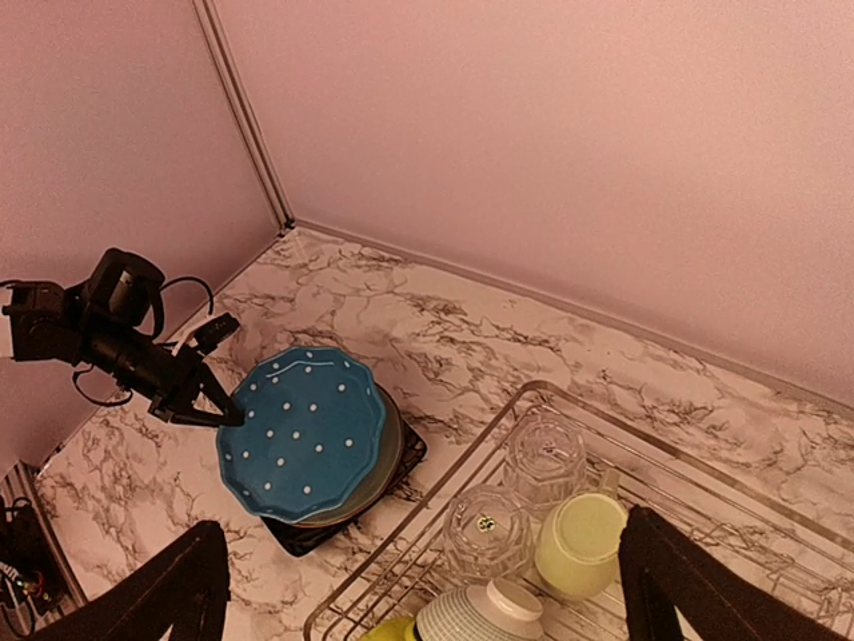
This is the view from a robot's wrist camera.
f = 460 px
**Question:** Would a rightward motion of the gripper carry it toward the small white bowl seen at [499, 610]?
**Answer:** Yes

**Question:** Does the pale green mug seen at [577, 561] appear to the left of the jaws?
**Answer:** No

